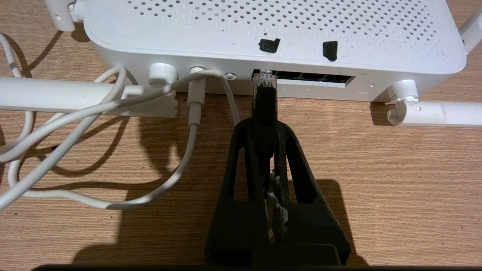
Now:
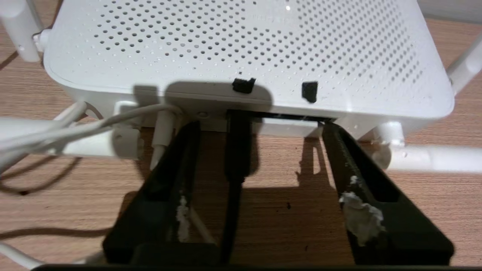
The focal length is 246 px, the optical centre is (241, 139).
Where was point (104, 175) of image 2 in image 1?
[128, 134]
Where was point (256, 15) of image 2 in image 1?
out of view
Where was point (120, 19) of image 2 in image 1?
out of view
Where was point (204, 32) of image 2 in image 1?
out of view
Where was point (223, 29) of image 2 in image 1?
out of view
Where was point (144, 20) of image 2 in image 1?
out of view
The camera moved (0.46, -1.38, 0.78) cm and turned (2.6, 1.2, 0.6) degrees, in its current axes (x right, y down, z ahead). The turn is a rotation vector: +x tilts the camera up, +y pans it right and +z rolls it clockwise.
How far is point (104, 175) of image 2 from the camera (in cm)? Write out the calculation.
Match in image 1: (128, 134)
Lens distortion: small
Without the rotation = (128, 134) rotated by (-2.6, -1.2, -0.6) degrees = (122, 146)
Parallax in y = 146 - 175 = -29 px
Pixels from centre = 146 - 139 = 7 px
Depth = (focal length · move down - pixels from centre · move ahead) / parallax = (246 · (-1.38) - 7 · 0.78) / (-29) = (-339.48 - 5.46) / (-29) = -344.94 / (-29) = 11.9 cm
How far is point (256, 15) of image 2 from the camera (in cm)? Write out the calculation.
Match in image 1: out of view, so can't triangulate
Depth ≈ 11.9 cm
